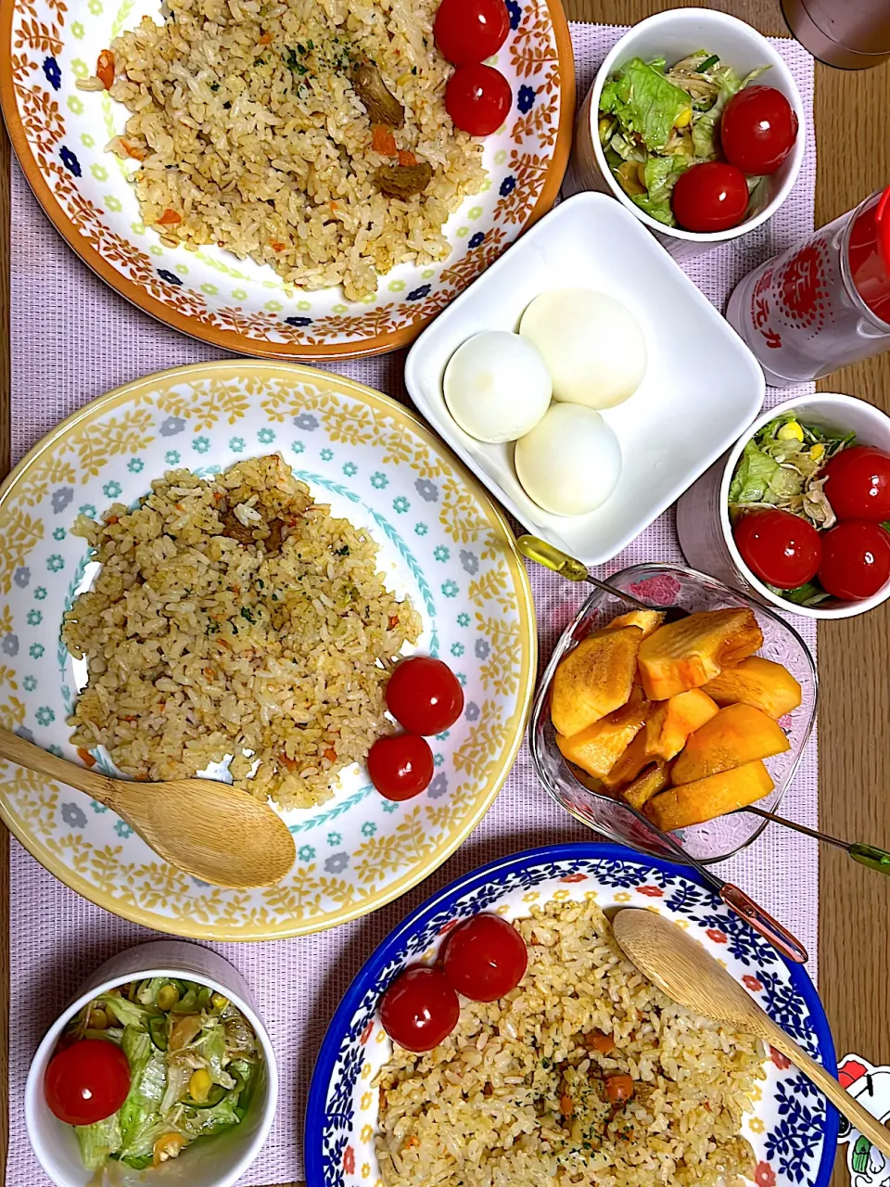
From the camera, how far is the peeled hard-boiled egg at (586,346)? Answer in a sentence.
The peeled hard-boiled egg at (586,346) sits about 59.2 centimetres away.
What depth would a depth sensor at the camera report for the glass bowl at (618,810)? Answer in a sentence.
The glass bowl at (618,810) sits about 61.1 centimetres away.
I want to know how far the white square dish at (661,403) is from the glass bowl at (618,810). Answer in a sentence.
It comes to 17.9 centimetres.
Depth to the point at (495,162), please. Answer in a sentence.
That's 61.1 centimetres.
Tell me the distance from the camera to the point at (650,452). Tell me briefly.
Close to 61.7 centimetres.
